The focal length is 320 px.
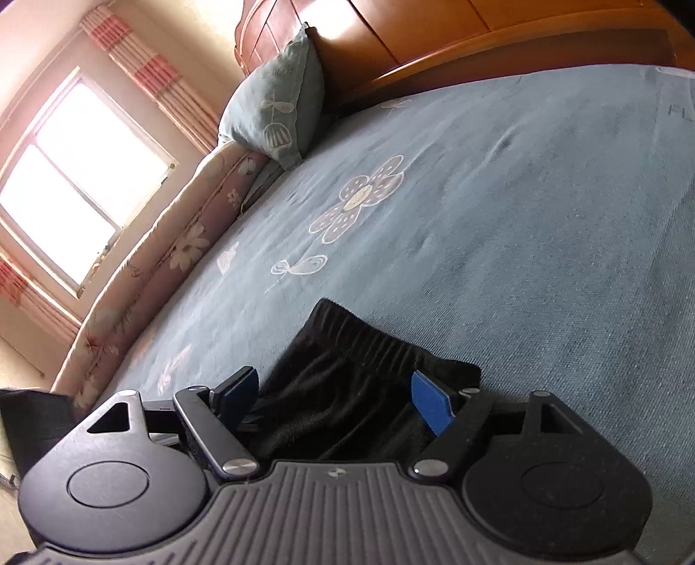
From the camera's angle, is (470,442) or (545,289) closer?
(470,442)

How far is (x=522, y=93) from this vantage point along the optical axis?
0.281 metres

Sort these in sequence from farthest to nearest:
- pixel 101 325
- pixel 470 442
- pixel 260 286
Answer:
pixel 101 325
pixel 260 286
pixel 470 442

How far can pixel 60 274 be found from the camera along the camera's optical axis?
1989 mm

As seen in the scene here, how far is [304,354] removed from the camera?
0.203 metres

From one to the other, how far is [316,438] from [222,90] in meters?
2.593

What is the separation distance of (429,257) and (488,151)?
135 millimetres

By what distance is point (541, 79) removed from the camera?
0.271m

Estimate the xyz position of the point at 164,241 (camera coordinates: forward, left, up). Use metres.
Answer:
(0.907, 0.547, 0.180)

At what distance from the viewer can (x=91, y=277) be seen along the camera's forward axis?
2.093 m

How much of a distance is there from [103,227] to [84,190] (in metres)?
0.370

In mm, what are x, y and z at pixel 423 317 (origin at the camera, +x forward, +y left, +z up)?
(202, -54, -12)

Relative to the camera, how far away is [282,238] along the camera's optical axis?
0.492 meters

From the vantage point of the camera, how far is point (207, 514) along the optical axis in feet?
0.140

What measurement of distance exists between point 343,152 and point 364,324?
0.508m

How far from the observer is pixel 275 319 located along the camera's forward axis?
0.340 m

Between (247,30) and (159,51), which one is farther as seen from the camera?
(159,51)
